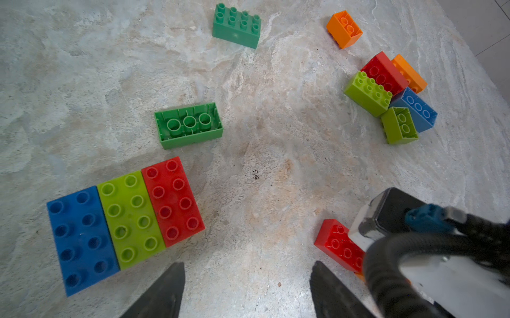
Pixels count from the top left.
- If someone who confuses left with right were asked to point at the object on the right here, which would they point at, the red lego brick at (170, 193) or the small orange brick at (346, 32)?
- The red lego brick
- Which way should a wrist camera swing, left or right, to re-center its view from the green brick at (135, 233) to the small orange brick at (346, 32)?
- Right
- If the gripper needs to retreat from the green brick at (135, 233), does it go left or right from the camera's viewpoint?
- Right
- Suppose a depth-based mist overlay is applied to the picture. Which of the small orange brick at (346, 32) or the green brick at (135, 233) would be hidden more by the mist?
- The small orange brick
- If the two were slid sideways, each keeping its distance from the camera, until they overlapped in the picture, which of the small orange brick at (346, 32) or the green brick at (135, 233) would be on top?
- The green brick
- If the red lego brick at (170, 193) is the target, which direction of camera turn would worsen the aim, right or left?
- Right
